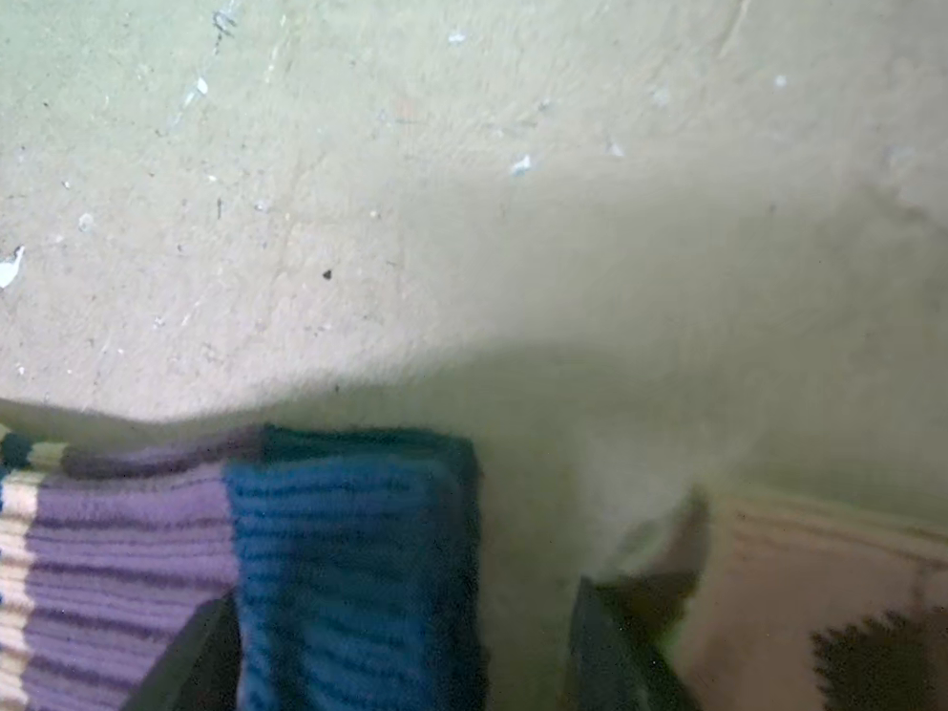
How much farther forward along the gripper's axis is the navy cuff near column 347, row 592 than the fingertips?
0.7 centimeters
